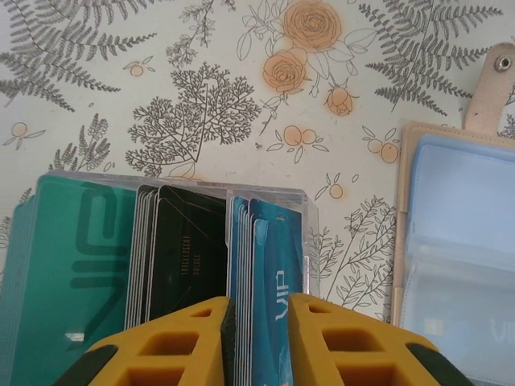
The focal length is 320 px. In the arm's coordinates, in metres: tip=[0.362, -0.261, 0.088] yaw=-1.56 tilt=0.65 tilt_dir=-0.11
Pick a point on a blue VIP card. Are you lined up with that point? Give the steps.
Blue VIP card: pixel (278, 274)
Going straight down, the gripper lands at: (253, 298)
Offset right in the picture ≈ 0.011 m
Offset up in the picture ≈ 0.009 m
Picture right, in the arm's axes = (cos(yaw), sin(yaw)) = (cos(-1.56), sin(-1.56)) = (0.011, -1.000)
Picture up, in the arm's axes = (-sin(yaw), cos(yaw)) = (1.000, 0.011)
Move = offset right × picture right + offset up × picture up = 0.011 × (0.011, -1.000) + 0.009 × (1.000, 0.011) = (0.009, -0.011) m
Goal = tip + move = (0.362, -0.261) + (0.009, -0.011) = (0.371, -0.272) m
Distance to move = √(0.009² + (-0.011)²) = 0.014 m
Lined up (within 0.02 m)? 0.014 < 0.02, so yes
